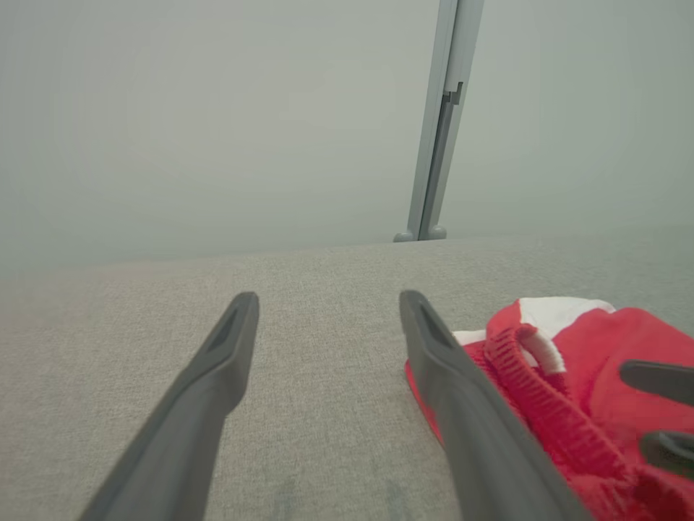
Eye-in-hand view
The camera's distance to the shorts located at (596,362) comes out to 18.9 cm.
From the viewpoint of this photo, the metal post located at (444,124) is 65.2 cm away.
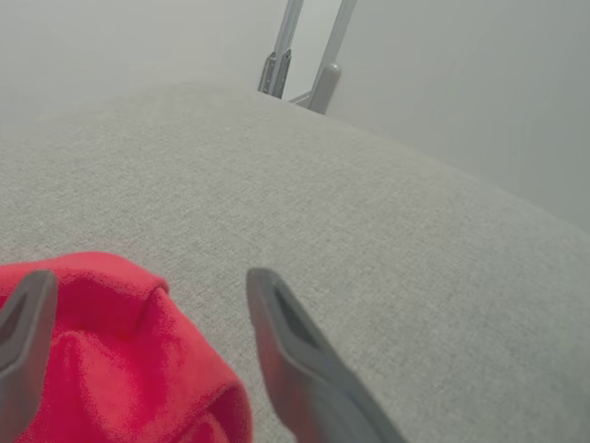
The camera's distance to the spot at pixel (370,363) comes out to 23.8 cm.
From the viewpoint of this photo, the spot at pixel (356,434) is 7.0 cm away.
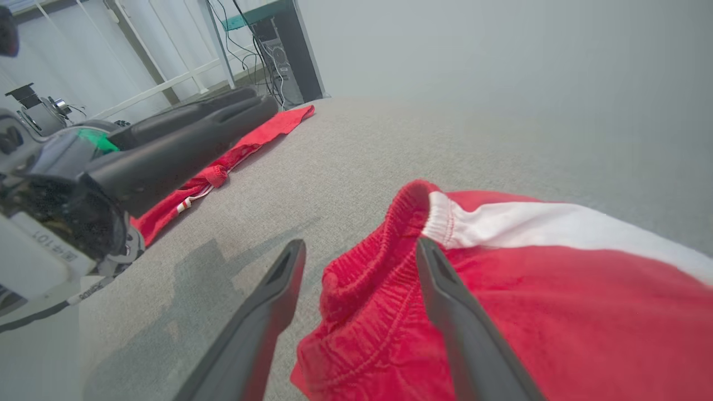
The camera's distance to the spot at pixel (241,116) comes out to 13.0 cm.
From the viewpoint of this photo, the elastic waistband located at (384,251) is 12.9 cm away.
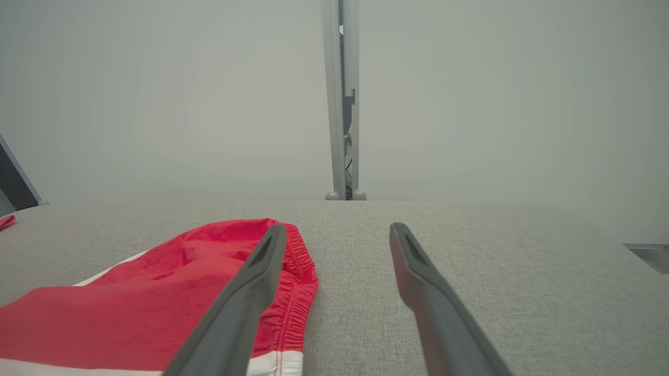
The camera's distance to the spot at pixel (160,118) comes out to 66.7 cm.
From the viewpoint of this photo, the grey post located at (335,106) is 63.0 cm away.
